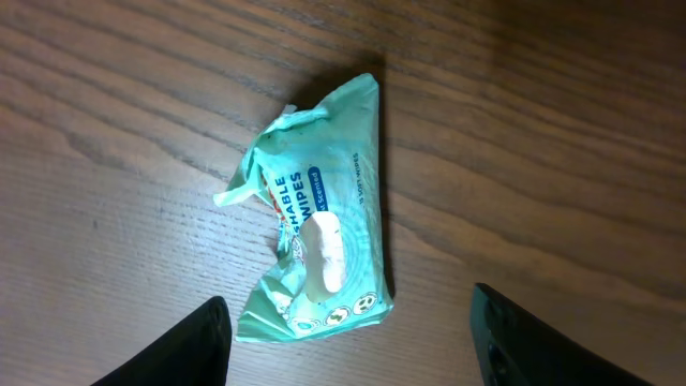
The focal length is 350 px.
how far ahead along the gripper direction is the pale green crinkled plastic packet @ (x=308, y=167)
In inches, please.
Still 1.9 in.
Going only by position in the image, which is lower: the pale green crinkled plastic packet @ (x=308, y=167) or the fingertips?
The fingertips are lower in the image.
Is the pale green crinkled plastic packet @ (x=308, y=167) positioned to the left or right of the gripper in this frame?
Left.
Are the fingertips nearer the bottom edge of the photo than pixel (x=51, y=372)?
No.
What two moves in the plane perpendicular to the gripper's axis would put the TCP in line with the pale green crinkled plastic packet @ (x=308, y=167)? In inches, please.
Shift 0.5 in left and 1.0 in up.
